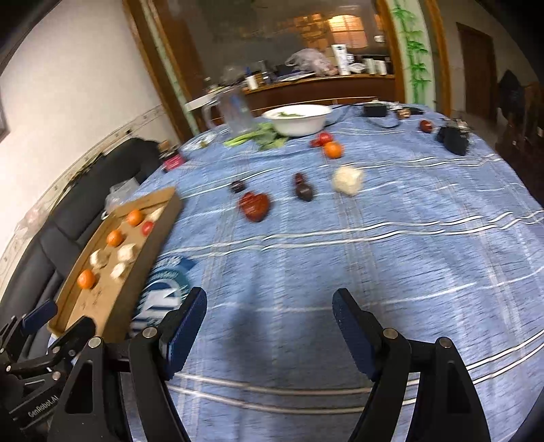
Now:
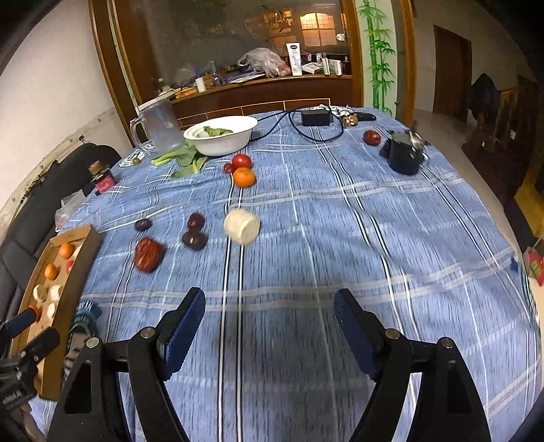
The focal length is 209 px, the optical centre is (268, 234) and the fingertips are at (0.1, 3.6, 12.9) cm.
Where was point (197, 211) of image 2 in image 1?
[300, 172]
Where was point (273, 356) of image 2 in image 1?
[404, 272]
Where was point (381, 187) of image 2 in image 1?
[444, 161]
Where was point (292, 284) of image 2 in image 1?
[402, 220]
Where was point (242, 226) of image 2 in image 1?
[354, 177]
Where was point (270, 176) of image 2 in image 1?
[355, 151]
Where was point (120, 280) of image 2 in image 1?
[221, 232]
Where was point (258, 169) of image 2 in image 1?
[341, 145]
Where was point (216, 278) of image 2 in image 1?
[336, 220]
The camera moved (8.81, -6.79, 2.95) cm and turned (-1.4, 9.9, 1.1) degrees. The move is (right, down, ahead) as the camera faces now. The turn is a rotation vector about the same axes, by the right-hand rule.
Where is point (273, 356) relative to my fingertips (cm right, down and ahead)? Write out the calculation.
Same point in image 1: (404, 272)
Lens distortion: too large to triangulate
Depth by eye ~ 14.5 cm
Right of the camera ~ 0.4 cm
Down from the camera ~ 9.6 cm
From the fingertips = (right, down, depth) - fingertips = (0.4, 9.6, 14.5) - (0.1, 3.6, 12.9) = (0.3, 6.0, 1.6) cm
If I closed now, would that point be between the fingertips? no
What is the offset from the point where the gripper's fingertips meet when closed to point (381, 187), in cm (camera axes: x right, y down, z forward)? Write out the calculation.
Same point in image 1: (444, 161)
Lens distortion: too large to triangulate
Depth by eye ~ 25.4 cm
Right of the camera ~ 15.7 cm
Down from the camera ~ -6.5 cm
From the fingertips = (right, down, depth) - fingertips = (15.7, -6.5, 25.4) - (0.1, 3.6, 12.9) = (15.6, -10.1, 12.5) cm
If I closed now, would that point be between the fingertips? no
